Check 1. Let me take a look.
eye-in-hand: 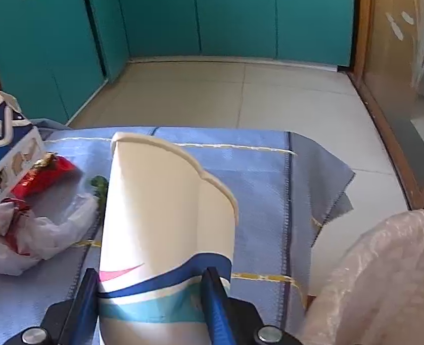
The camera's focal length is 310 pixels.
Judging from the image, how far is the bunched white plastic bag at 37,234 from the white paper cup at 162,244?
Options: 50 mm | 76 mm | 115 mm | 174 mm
174 mm
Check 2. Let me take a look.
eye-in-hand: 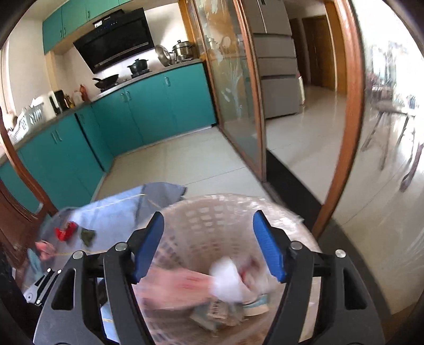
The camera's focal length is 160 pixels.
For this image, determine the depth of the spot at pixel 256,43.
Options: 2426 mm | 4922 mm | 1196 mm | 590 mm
1196 mm
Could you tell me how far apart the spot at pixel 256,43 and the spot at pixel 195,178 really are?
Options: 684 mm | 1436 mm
1436 mm
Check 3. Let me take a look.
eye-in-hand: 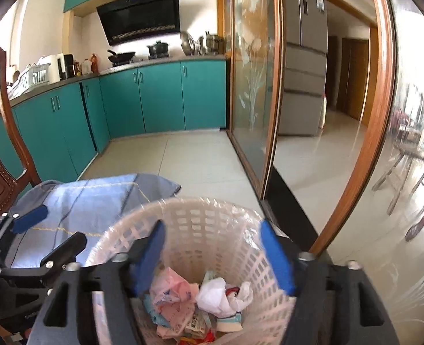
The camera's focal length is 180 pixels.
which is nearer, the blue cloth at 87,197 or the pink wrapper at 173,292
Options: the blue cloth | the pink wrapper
the pink wrapper
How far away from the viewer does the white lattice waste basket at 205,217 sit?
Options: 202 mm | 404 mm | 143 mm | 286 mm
286 mm
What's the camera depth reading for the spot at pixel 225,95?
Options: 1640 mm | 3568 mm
1640 mm
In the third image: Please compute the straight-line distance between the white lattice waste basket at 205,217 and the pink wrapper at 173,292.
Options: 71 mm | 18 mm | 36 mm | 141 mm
141 mm
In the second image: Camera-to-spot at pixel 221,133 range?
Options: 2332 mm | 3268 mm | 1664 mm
1664 mm
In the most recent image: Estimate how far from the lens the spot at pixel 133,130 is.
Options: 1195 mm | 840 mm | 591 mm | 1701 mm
1701 mm
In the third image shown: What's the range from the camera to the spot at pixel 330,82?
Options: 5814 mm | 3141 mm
3141 mm
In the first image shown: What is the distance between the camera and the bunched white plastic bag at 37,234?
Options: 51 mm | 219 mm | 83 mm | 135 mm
219 mm
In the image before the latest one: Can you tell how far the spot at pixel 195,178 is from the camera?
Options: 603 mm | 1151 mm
1151 mm
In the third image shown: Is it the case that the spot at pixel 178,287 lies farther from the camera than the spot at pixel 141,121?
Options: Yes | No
No
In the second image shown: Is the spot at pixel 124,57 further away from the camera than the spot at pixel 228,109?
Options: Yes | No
Yes
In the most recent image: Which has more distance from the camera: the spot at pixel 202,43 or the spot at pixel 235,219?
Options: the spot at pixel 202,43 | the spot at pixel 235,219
the spot at pixel 202,43
